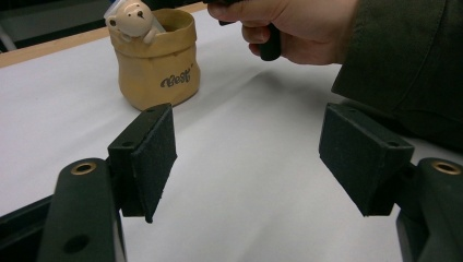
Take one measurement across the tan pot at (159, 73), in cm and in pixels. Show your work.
Actual span ≈ 7.2 cm
Edge pixels: (119, 65), (195, 52)
Span in the image = √((195 - 119)² + (65 - 52)²) = 77 px
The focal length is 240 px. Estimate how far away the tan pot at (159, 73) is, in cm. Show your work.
Distance = focal length × actual span / span in the image = 240 × 7.2 / 77 = 22.4 cm
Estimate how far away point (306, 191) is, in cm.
18.2
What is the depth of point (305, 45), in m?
0.231
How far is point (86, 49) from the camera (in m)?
0.344
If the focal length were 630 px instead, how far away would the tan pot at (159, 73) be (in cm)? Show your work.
Distance = focal length × actual span / span in the image = 630 × 7.2 / 77 = 58.9 cm
